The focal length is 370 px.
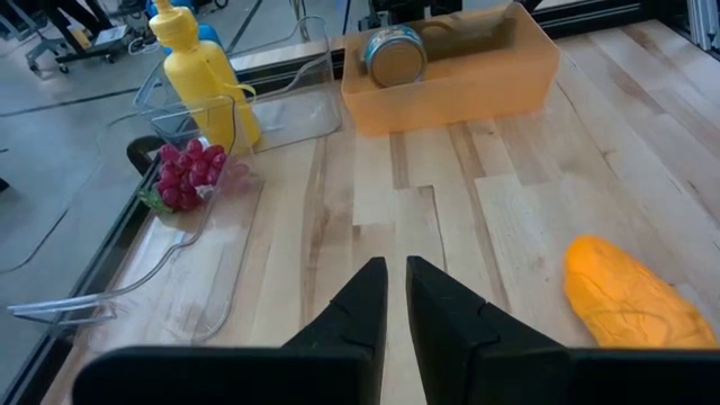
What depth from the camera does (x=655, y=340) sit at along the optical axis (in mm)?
210

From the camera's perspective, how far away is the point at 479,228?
343 mm

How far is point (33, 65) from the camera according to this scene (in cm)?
408.2

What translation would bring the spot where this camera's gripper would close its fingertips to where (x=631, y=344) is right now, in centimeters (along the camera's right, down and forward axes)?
(15.2, 6.5, 10.9)

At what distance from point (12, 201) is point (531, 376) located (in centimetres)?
313.3

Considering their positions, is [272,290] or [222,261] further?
[222,261]

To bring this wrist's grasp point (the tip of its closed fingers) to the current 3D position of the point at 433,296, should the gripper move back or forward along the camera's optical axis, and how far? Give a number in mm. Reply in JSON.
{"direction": "back", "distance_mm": 32}

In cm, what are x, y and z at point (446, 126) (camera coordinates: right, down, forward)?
(10.4, -10.0, 46.0)

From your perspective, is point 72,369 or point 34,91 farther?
point 34,91

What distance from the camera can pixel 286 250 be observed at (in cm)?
37.5

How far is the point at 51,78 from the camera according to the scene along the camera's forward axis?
3.765 metres

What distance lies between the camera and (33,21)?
375.8 cm

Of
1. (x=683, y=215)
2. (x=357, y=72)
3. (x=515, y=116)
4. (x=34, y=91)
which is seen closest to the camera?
(x=683, y=215)

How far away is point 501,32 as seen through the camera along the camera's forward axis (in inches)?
21.31

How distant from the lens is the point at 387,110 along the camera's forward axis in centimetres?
44.7

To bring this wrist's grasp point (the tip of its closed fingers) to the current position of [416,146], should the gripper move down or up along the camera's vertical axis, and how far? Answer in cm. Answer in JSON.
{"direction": "up", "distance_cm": 9.1}

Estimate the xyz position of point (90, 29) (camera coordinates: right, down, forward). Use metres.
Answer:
(-2.961, -1.913, 3.912)

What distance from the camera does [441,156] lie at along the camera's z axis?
1.389 feet

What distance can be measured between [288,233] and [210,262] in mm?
87

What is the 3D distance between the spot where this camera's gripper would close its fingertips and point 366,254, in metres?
0.242

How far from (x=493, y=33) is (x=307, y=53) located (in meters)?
0.327

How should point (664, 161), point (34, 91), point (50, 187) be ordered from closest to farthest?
point (664, 161), point (50, 187), point (34, 91)

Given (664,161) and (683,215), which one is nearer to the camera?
(683,215)

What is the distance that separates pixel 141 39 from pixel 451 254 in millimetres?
4651

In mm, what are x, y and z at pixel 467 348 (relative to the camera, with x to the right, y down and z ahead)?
(17, 24, 60)

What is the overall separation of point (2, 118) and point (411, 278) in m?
4.632

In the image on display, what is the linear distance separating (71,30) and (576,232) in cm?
500.6
